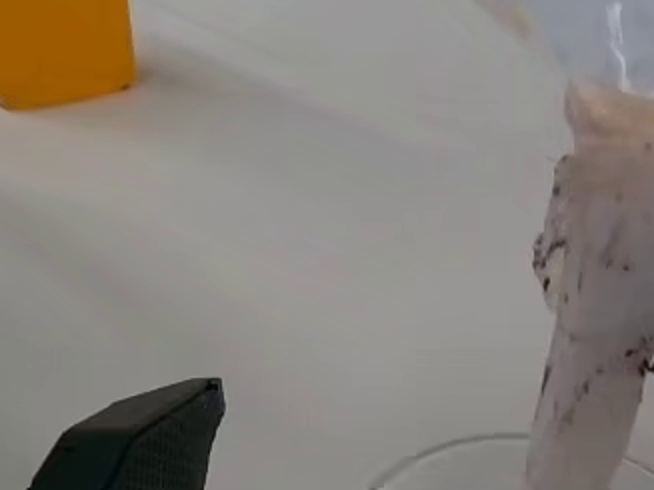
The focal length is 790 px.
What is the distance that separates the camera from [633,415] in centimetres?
9.2

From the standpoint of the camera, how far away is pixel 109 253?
0.220 m

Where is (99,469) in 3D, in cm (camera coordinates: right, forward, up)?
(-2.0, 7.0, -2.0)

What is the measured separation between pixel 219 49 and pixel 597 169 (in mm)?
320

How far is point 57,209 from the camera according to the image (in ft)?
0.802

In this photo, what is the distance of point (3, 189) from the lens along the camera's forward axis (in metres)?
0.257

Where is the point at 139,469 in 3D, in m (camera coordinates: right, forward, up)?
(-0.018, 0.074, -0.021)

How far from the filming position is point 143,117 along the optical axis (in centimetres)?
31.1

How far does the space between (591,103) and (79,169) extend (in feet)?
0.716

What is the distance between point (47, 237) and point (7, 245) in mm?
10

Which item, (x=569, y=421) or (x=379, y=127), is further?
(x=379, y=127)

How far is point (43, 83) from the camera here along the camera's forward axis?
0.302 meters

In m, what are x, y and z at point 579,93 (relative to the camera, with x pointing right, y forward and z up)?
(0.027, 0.084, 0.016)

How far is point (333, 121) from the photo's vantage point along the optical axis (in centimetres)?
30.8

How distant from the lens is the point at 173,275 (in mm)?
211

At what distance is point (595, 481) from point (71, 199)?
0.192 metres

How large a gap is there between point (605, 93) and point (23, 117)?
10.61 inches

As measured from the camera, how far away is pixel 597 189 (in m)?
0.078

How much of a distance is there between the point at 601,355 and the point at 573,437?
16 millimetres
